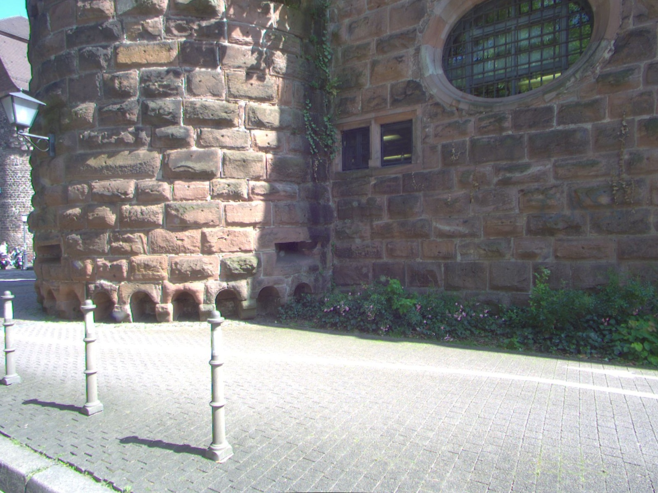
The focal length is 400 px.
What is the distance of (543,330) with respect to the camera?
529 centimetres

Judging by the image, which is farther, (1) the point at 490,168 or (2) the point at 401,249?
(2) the point at 401,249

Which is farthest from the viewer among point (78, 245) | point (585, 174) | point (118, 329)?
point (78, 245)

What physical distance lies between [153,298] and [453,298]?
5.07 meters

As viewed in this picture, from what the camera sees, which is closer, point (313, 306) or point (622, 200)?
point (622, 200)

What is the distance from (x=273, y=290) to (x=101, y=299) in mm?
3014

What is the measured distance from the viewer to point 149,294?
277 inches

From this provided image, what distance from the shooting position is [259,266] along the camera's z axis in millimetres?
7114

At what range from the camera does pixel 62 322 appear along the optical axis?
6.96 m

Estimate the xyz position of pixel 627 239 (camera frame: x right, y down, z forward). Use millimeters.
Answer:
(4209, -94, 5771)

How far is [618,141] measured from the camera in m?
5.78

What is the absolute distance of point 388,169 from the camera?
754 cm

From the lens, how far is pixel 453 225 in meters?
6.94

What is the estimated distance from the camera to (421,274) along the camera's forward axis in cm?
720

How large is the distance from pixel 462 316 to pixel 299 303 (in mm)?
3186

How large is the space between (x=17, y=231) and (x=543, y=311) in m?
41.8

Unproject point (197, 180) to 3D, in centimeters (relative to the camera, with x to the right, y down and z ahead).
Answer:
(-222, -106, 678)

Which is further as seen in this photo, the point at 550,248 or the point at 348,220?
the point at 348,220

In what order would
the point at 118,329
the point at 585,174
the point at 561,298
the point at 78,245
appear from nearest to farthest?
the point at 561,298 < the point at 585,174 < the point at 118,329 < the point at 78,245

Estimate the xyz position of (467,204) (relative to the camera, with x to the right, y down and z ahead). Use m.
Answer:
(2.32, -0.68, 6.82)

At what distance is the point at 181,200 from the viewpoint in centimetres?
678

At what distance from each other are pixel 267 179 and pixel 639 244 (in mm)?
5742

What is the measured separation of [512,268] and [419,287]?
1.57 metres
